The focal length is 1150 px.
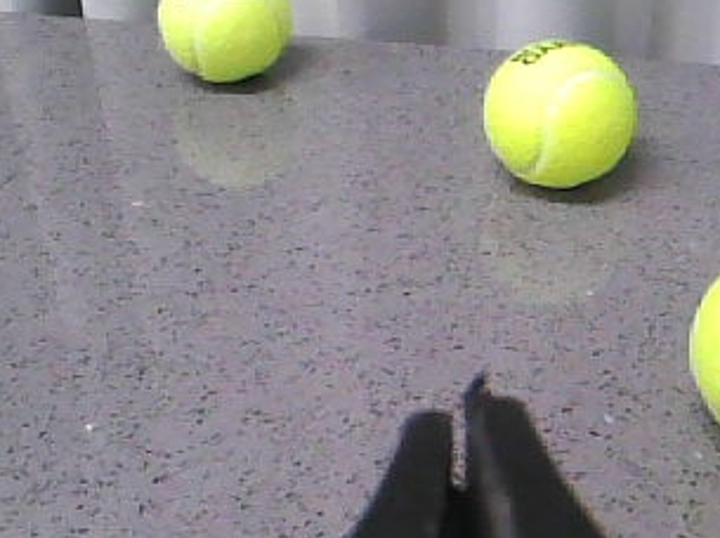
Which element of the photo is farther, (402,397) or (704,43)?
(704,43)

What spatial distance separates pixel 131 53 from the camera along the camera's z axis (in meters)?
0.678

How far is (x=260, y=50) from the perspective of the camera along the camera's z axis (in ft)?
1.985

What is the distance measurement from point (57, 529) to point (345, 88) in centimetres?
32.5

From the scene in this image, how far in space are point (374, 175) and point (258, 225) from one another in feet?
0.215

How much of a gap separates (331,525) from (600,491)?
8.3 cm

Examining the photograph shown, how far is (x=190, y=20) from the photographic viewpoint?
0.590 m

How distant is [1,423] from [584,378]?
198mm

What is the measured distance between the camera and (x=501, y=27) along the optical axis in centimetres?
65.8

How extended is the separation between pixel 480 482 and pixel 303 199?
43.1cm

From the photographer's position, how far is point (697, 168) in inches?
20.94

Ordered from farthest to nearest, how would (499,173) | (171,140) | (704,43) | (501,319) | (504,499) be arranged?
1. (704,43)
2. (171,140)
3. (499,173)
4. (501,319)
5. (504,499)

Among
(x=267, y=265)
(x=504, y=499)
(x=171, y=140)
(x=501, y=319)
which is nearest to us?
(x=504, y=499)

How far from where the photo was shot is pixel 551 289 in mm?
456

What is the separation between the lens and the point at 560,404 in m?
0.397

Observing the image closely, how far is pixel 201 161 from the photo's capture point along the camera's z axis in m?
0.559

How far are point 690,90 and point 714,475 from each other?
29.9 centimetres

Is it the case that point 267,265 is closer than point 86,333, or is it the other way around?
point 86,333

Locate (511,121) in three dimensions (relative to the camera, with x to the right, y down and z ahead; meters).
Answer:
(0.065, -0.064, 0.495)

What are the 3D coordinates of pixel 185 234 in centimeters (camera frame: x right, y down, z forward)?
(-7.4, -1.5, 50.3)

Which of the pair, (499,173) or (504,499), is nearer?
(504,499)

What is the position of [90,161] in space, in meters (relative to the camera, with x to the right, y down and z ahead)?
(-0.128, -0.052, 0.564)

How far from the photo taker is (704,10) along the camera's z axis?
2.055 feet
